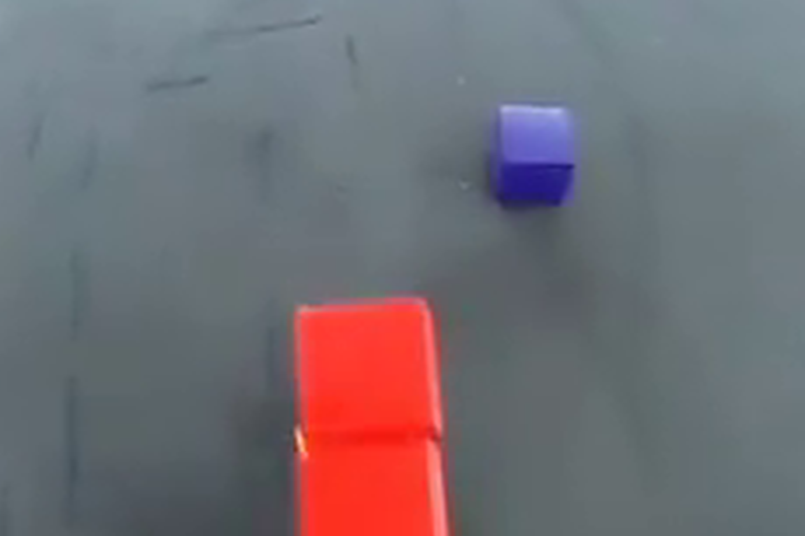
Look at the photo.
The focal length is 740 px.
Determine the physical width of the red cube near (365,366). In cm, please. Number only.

3.0

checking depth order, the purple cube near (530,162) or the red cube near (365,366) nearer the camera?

red cube

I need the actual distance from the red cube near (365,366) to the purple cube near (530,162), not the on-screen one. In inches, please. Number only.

6.5

